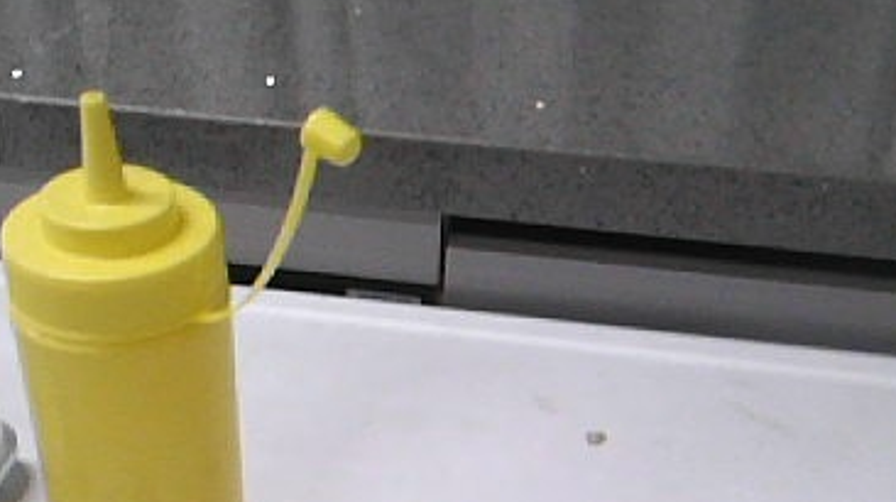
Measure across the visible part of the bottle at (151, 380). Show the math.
Real size ≈ 5.9 cm
Edges: (30, 402), (232, 366)
Apparent size = √((232 − 30)² + (402 − 366)²) = 205 px
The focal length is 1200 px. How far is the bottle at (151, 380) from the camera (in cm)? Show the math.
Distance = focal length × real size ÷ apparent size = 1200 × 5.9 ÷ 205 = 34.5 cm
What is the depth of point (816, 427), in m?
0.529
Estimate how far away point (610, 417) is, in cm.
53.6
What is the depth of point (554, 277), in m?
0.596
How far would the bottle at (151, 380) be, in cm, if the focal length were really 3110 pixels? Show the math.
Distance = focal length × real size ÷ apparent size = 3110 × 5.9 ÷ 205 = 89.5 cm
